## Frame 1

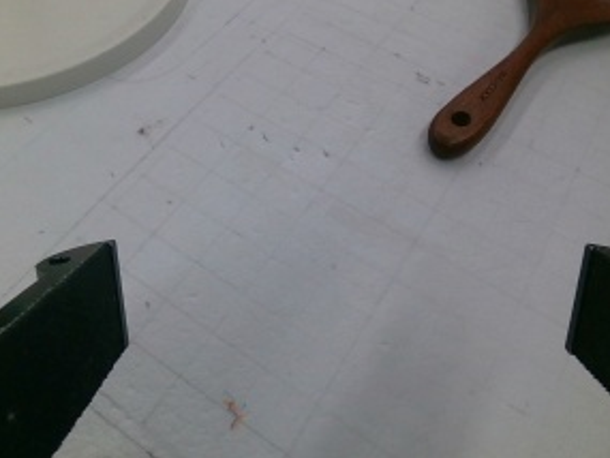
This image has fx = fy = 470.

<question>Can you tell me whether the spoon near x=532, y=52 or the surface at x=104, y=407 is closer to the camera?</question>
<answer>surface at x=104, y=407</answer>
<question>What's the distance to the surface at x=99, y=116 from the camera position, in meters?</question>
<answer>0.225</answer>
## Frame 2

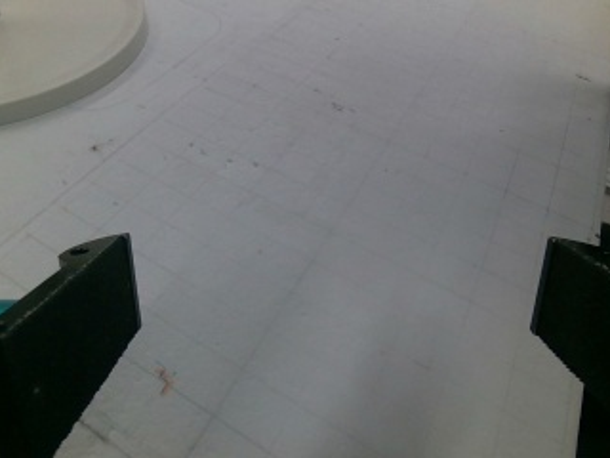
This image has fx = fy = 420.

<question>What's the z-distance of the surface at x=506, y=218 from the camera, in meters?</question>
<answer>0.221</answer>
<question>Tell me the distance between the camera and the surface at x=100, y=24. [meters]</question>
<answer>0.279</answer>
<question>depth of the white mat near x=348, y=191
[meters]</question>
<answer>0.221</answer>
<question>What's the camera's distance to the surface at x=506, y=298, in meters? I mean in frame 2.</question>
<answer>0.191</answer>
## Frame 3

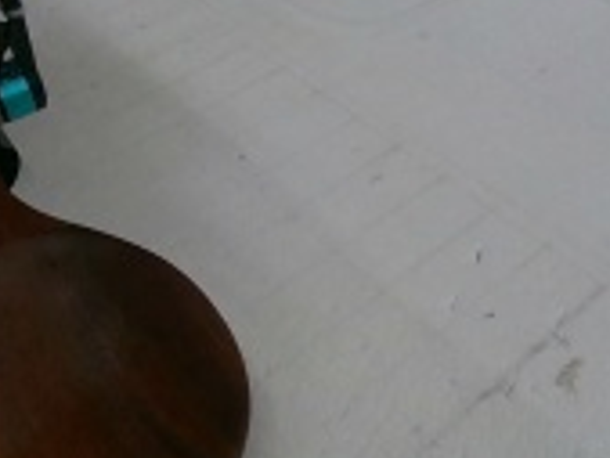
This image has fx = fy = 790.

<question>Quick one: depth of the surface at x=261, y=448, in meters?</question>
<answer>0.187</answer>
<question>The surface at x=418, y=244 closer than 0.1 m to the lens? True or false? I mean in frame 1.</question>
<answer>False.</answer>
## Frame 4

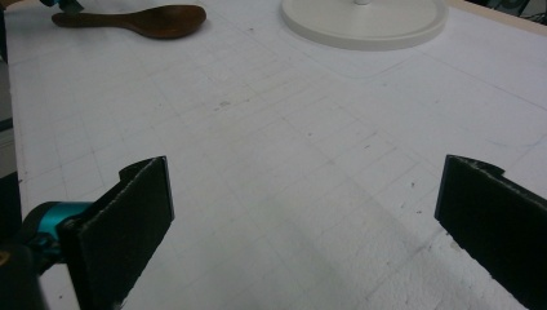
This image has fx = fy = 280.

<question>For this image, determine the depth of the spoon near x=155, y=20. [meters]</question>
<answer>0.350</answer>
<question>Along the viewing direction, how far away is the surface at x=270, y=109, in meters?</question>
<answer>0.243</answer>
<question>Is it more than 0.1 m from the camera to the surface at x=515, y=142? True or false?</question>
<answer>True.</answer>
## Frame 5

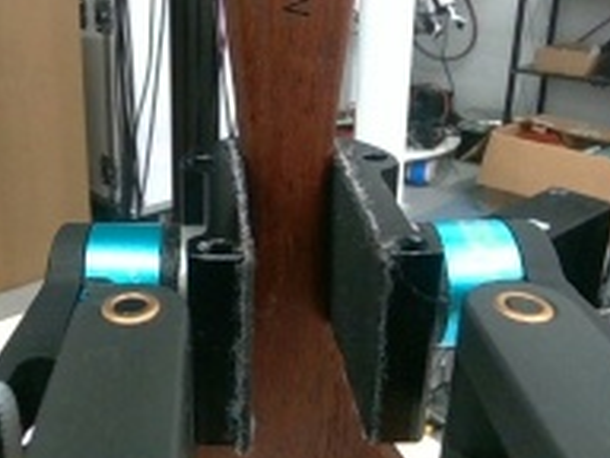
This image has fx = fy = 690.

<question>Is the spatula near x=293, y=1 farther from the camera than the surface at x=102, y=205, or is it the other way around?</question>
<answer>surface at x=102, y=205</answer>
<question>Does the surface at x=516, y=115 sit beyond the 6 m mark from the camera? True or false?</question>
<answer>False.</answer>
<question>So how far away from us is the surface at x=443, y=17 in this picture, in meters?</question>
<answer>2.784</answer>
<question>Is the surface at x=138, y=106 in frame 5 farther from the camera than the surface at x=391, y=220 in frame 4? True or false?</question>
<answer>True.</answer>
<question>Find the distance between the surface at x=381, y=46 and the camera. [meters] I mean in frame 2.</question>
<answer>0.314</answer>
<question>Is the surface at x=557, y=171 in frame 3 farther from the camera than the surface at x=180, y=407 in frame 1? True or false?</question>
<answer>True.</answer>
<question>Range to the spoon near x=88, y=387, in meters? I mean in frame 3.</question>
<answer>0.181</answer>
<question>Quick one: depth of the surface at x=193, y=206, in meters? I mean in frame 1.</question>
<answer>0.202</answer>
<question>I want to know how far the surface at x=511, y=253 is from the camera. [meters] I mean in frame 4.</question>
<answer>0.069</answer>
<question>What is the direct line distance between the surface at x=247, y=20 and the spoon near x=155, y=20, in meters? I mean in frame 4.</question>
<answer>0.115</answer>
